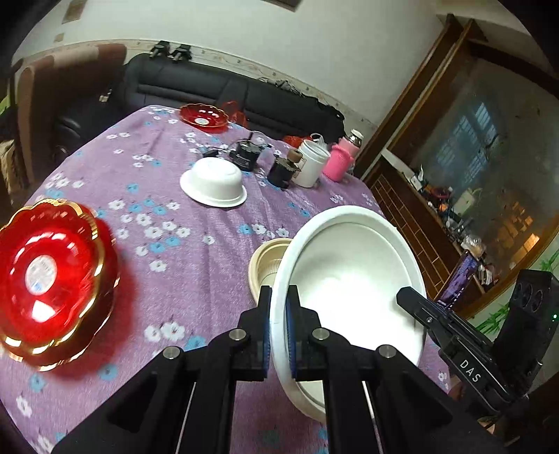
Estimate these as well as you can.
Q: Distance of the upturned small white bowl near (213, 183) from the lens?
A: 34.3 centimetres.
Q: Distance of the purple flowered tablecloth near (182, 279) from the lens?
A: 24.7 centimetres.
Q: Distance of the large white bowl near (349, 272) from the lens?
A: 17.0 centimetres.
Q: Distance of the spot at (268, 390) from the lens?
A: 19.7 centimetres.
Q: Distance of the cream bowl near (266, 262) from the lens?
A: 29.5 centimetres.
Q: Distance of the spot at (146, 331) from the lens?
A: 18.2 centimetres.
